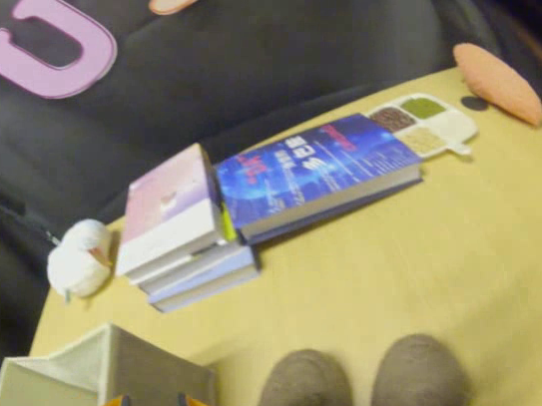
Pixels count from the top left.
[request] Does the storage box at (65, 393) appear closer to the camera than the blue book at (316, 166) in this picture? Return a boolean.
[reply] true
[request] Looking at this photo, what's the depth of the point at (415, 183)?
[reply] I'd say 16.8 inches.
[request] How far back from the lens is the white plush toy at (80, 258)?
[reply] 20.5 inches or so.
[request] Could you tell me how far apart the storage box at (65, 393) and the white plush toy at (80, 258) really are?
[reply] About 12.5 inches, straight-line.
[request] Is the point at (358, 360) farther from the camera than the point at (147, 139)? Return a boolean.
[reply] false
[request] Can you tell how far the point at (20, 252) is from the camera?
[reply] Somewhere near 28.9 inches.
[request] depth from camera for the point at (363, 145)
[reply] The point at (363, 145) sits about 18.7 inches away.
